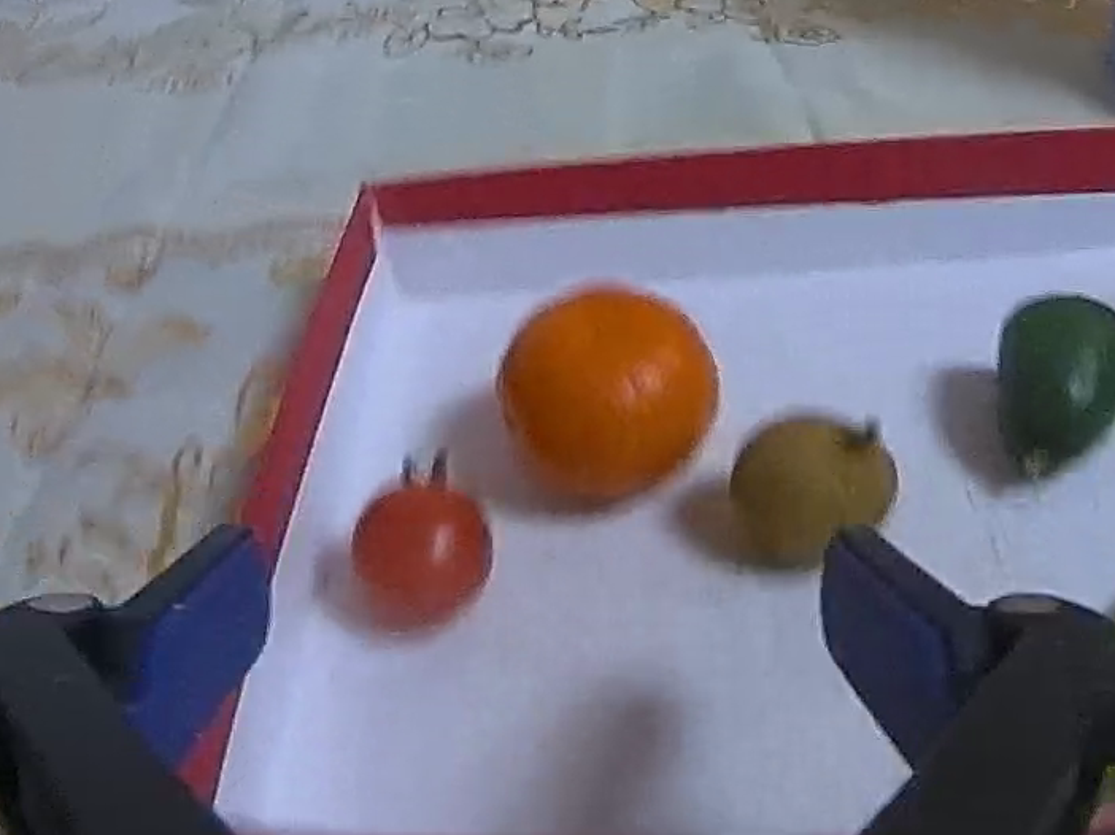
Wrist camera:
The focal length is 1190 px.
Which horizontal direction in the camera image points from the red tomato at (421, 554) toward the brown fruit at (814, 494): right or left? Answer in JSON. Answer: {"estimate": "right"}
If a detector's box slid from the dark green fruit at (1063, 373) onto the brown fruit at (814, 494) by mistake, did it slide left or right? Answer in JSON. Answer: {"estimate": "left"}
Of right or left, which half of the picture lacks the red box lid? Answer in JSON. Answer: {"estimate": "left"}
With only rightward moves allowed in the camera's view, which of the red box lid or the red tomato at (421, 554) should be moved to close the gap between them? Answer in JSON. Answer: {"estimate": "the red tomato"}
Where would you grab the dark green fruit at (1063, 373), its right or left side, to pull it in toward the middle of the image? Answer in JSON. Answer: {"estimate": "left"}
